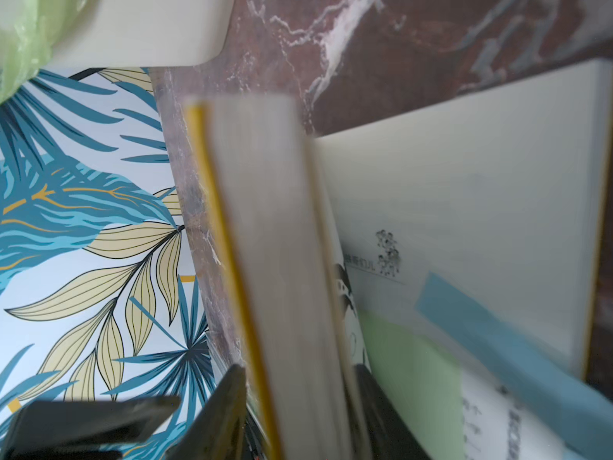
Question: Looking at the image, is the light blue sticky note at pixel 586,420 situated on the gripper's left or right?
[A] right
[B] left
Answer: A

